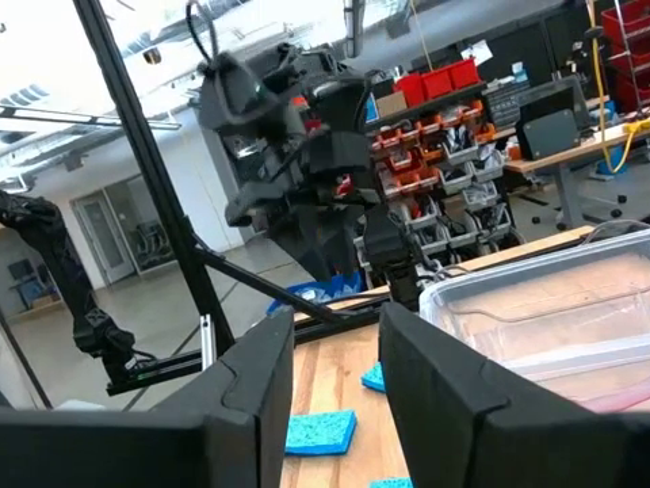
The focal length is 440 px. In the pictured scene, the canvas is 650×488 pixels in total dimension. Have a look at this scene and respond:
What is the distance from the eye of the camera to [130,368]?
877 mm

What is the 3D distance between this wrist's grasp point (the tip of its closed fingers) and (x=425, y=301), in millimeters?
337

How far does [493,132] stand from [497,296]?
6.632ft

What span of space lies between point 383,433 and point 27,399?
2.55m

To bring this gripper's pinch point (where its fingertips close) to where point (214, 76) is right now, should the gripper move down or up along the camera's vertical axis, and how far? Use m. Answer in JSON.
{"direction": "up", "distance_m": 0.181}

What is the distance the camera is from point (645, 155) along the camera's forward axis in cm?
393.7

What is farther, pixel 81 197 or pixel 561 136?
pixel 81 197

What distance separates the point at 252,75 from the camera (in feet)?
1.33

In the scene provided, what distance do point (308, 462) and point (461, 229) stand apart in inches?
78.87

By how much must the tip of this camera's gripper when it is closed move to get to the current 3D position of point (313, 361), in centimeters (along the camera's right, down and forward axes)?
(-2.3, 17.8, 62.3)

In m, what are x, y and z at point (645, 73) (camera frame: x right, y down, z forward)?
(2.728, -1.455, 3.943)

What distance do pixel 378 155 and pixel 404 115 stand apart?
0.762 ft

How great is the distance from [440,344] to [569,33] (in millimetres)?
4704

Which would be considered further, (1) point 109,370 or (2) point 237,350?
(1) point 109,370

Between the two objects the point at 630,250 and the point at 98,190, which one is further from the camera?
the point at 98,190

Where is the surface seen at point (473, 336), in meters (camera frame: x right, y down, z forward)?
(0.154, 0.097, 0.470)

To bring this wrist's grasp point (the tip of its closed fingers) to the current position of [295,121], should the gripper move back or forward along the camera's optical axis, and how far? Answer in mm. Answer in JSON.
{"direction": "forward", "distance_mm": 341}

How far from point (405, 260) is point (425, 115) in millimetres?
1625

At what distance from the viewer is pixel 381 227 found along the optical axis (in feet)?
2.48

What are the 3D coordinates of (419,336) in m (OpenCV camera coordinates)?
(0.018, 0.018, 0.087)

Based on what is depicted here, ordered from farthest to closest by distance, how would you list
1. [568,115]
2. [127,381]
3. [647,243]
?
[568,115] → [127,381] → [647,243]

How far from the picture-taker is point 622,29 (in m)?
3.84

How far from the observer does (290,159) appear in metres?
0.44

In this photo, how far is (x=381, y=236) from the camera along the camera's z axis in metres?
0.76

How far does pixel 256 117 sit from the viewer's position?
0.41m

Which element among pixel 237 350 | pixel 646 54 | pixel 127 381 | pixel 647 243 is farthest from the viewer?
pixel 646 54

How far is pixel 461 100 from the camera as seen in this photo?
2.19 m
